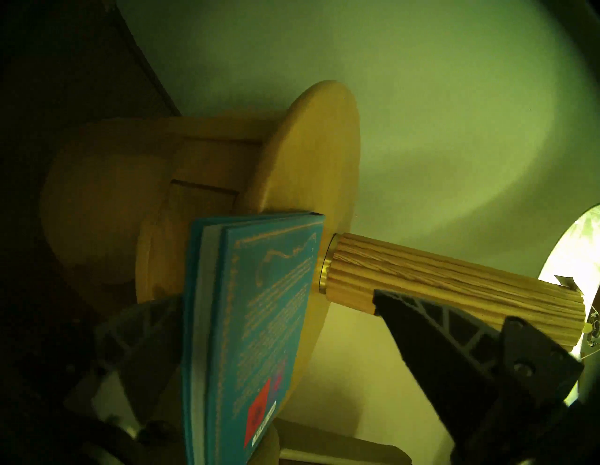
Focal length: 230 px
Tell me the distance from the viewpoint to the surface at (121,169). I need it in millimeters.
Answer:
492 millimeters
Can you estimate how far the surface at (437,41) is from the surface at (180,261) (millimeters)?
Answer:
497 millimeters
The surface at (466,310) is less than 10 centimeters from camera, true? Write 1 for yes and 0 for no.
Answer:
0
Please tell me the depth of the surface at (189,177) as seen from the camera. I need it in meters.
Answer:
0.191 meters
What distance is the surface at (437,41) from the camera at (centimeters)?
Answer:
31.3 centimeters
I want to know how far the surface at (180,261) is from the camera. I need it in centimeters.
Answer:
17.8 centimeters
